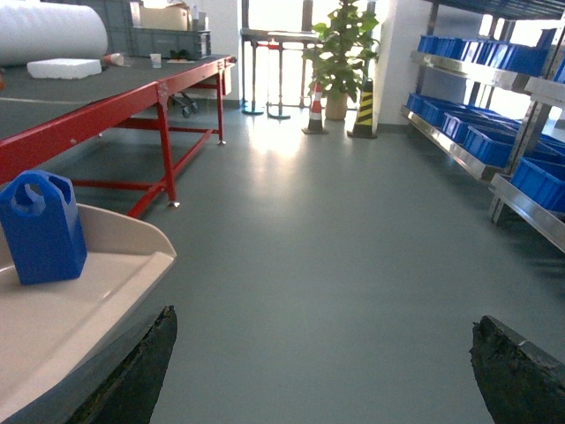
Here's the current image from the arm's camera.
**Question:** What's the z-distance of pixel (82, 267) from the camera?
**Answer:** 33 cm

**Question:** Please report the distance between the lens and pixel (147, 242).
**Answer:** 35 cm

**Question:** How far into the scene is pixel (36, 241), counting from the camera?
**Answer:** 30 cm

**Question:** Assess if pixel (78, 64) is at a larger distance from the camera than pixel (497, 145).
**Answer:** No

**Question:** Checking: how far is pixel (137, 99) from my camera right now?
**Answer:** 166 cm

**Question:** Compute the depth of pixel (509, 177) in camera coordinates.
**Answer:** 210 cm

**Question:** how far away is pixel (82, 267) from pixel (78, 64)
**Answer:** 193 cm

